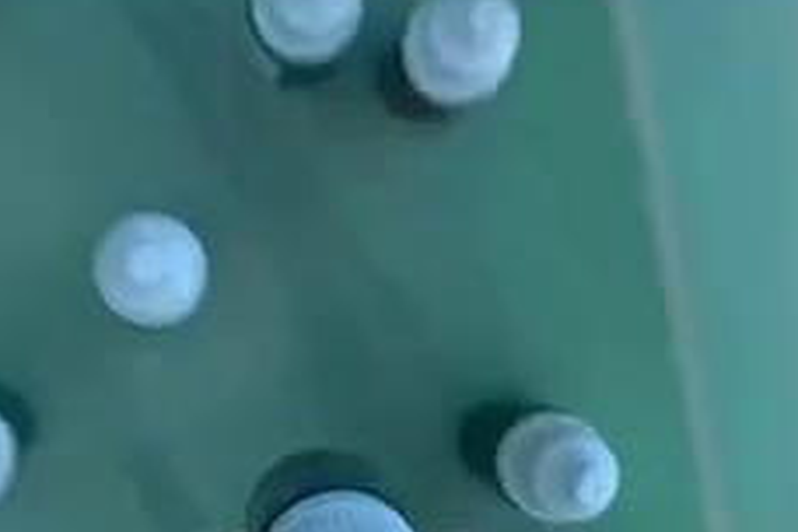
- I'm curious how wide the white cap at pixel (x=152, y=267) is. Use a full sentence.
- The white cap at pixel (x=152, y=267) has a width of 18 mm.
- Could you figure out which of the green tray and the bottle at pixel (x=456, y=50) is farther away? Use a full sentence.
- Measured from the camera, the farther of the green tray and the bottle at pixel (x=456, y=50) is the green tray.
- Checking: how far is the white cap at pixel (x=152, y=267) from my camera right now? Use a full sentence.
- The white cap at pixel (x=152, y=267) has a depth from the camera of 177 mm.
